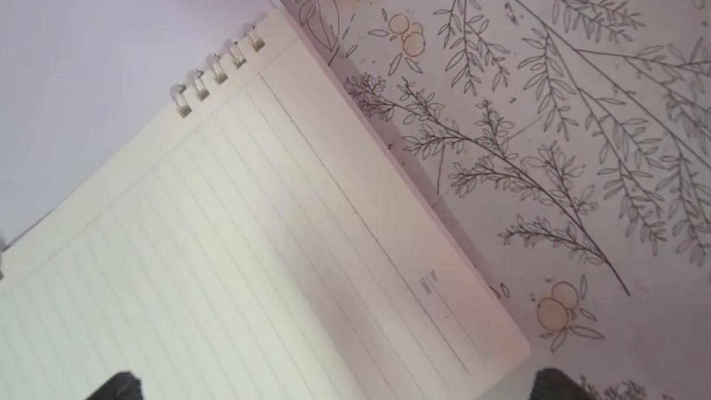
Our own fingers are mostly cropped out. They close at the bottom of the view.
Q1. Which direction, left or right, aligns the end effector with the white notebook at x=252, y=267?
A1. left

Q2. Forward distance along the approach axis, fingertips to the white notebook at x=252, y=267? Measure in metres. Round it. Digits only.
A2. 0.06

